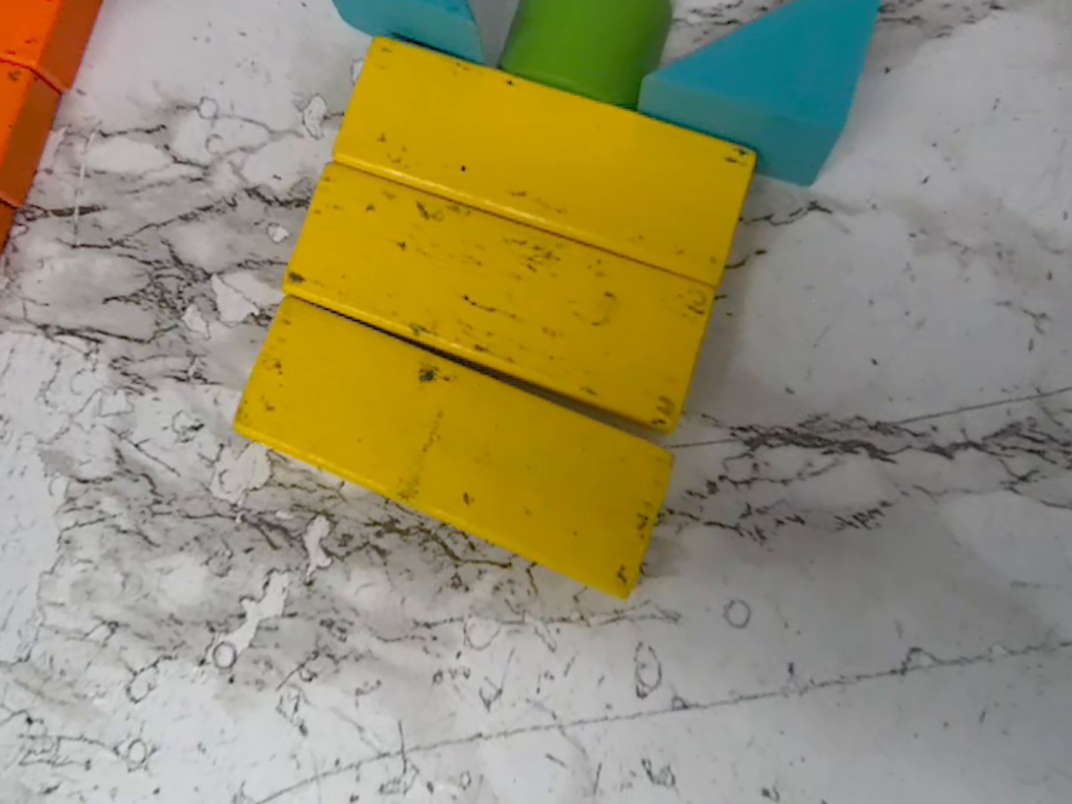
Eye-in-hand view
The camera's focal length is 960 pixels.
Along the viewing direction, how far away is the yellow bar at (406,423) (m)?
0.203m
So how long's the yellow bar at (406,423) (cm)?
9.0cm
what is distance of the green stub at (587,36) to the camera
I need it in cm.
21.5cm
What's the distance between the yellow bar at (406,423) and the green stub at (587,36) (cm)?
9.0cm
